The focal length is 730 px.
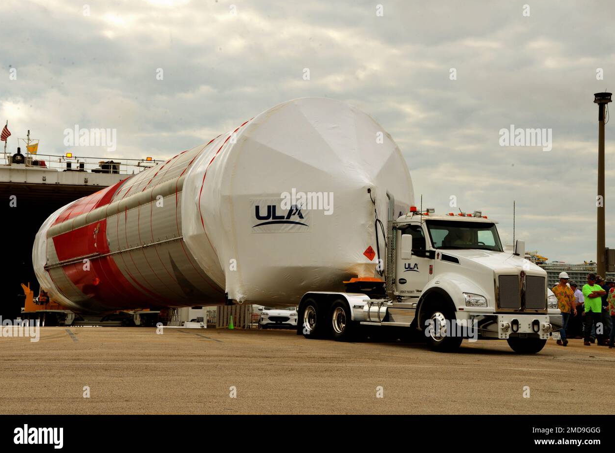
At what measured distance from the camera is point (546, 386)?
8.40 meters

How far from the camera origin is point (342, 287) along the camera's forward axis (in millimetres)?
15950

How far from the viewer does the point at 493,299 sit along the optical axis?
41.1ft

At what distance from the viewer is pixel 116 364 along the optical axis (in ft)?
32.1

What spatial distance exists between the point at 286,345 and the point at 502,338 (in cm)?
406

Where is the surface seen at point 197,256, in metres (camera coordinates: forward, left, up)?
(18.02, 2.74, -0.75)

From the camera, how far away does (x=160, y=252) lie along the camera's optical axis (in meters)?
20.0

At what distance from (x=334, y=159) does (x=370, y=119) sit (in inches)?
91.3

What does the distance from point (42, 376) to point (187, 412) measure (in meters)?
3.13

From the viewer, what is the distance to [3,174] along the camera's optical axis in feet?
116

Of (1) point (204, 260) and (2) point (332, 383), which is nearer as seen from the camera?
(2) point (332, 383)

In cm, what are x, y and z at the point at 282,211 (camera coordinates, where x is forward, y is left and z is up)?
(1562, 53, 33)

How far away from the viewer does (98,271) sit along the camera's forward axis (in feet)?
80.3

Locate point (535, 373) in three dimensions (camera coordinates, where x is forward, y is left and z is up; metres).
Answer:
(9.80, -3.07, -1.99)

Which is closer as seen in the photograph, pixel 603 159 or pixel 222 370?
pixel 222 370

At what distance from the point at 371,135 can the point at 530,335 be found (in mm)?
6472

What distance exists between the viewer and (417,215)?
14657 millimetres

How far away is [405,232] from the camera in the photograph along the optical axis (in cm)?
1487

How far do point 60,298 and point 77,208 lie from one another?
3.95m

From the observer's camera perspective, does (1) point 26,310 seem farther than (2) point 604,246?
Yes

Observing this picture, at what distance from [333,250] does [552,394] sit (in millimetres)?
8037
